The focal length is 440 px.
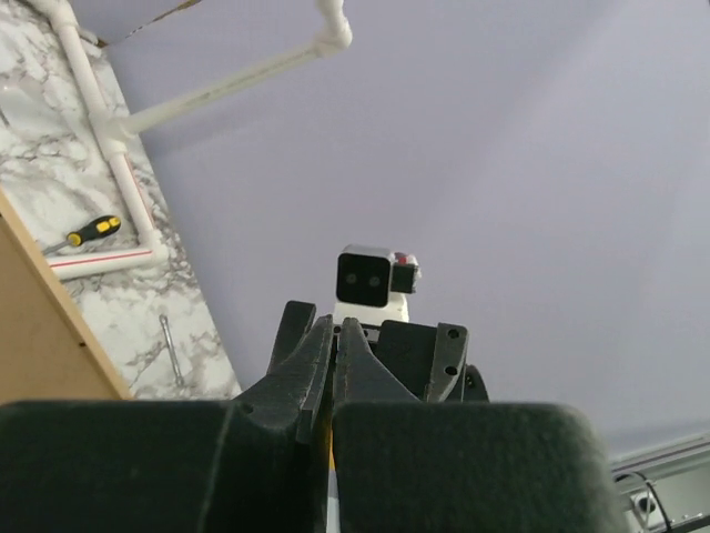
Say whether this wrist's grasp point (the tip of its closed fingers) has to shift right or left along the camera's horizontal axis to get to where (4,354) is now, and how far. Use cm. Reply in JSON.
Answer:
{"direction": "left", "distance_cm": 28.6}

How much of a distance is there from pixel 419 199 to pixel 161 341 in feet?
1.558

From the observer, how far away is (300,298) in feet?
2.642

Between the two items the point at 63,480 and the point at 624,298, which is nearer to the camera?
the point at 63,480

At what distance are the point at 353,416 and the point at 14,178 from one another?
58.1 cm

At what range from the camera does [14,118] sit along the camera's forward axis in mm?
495

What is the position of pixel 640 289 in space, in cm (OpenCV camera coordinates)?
(49.3, 3.0, 75.4)

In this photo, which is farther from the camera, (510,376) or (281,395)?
(510,376)

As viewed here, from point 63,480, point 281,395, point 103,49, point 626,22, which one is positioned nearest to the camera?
point 63,480

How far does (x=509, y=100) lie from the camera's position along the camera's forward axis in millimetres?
735

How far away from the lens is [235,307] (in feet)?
2.674

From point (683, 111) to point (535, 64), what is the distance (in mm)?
258

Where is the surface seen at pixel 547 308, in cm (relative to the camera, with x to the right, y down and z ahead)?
(33.6, 6.4, 77.1)

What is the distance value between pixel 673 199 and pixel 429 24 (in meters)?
0.510

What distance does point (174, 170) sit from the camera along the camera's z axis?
795mm

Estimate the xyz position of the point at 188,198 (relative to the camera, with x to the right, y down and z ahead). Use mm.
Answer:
(-315, -136, 799)

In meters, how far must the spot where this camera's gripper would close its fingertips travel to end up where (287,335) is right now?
0.148

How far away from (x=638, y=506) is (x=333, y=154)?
749 millimetres

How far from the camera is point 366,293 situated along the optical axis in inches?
13.08

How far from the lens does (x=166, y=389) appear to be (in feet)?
1.933

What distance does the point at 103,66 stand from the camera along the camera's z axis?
72.1 centimetres

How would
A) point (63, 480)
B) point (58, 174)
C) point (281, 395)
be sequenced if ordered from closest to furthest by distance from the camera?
point (63, 480)
point (281, 395)
point (58, 174)

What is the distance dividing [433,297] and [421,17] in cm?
48.0

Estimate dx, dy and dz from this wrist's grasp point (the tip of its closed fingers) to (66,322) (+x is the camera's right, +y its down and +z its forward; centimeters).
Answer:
(-28.3, 3.1, 27.7)

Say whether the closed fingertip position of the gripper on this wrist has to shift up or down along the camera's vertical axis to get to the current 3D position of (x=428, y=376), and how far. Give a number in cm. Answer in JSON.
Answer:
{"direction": "down", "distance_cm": 5.0}

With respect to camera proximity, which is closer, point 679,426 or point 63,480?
point 63,480

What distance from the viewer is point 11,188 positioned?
0.456 m
